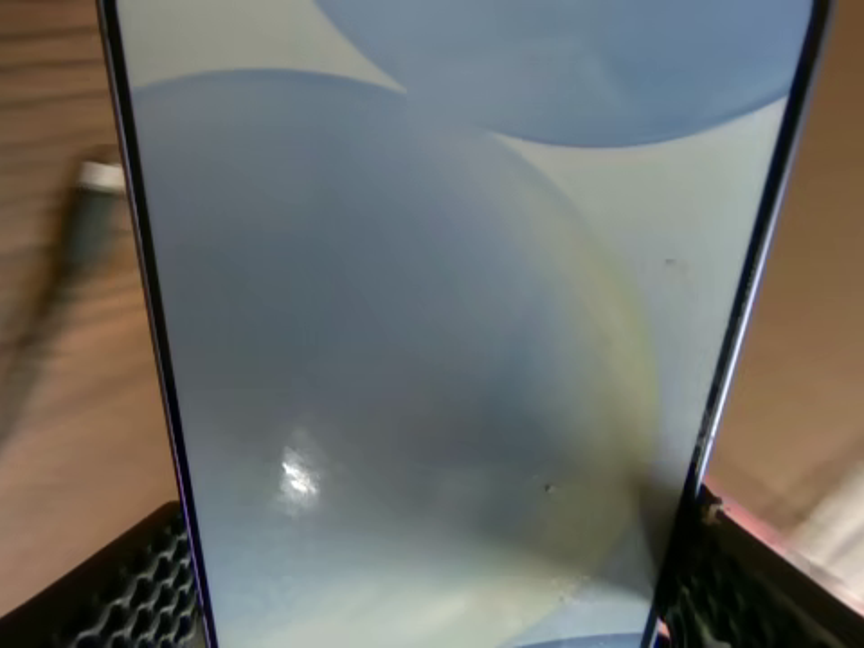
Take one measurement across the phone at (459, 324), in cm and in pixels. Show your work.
Real span: about 7.7 cm
Edge pixels: (152, 324), (744, 324)
Span in the image = 744 - 152 = 592 px
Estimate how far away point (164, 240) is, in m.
0.071
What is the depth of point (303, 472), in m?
0.083
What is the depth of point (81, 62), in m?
0.125
